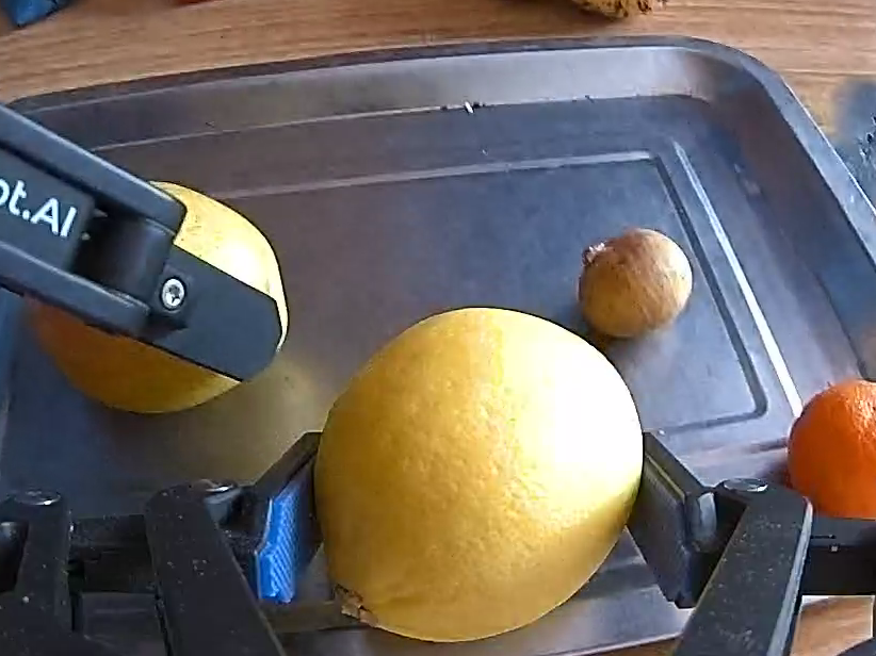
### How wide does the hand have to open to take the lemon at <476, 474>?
~5.0cm

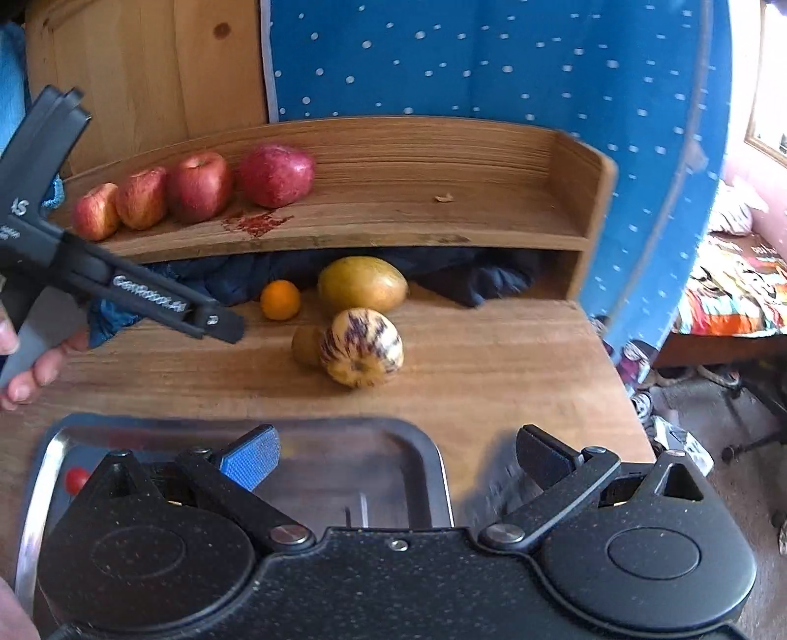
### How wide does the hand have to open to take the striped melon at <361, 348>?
~5.1cm

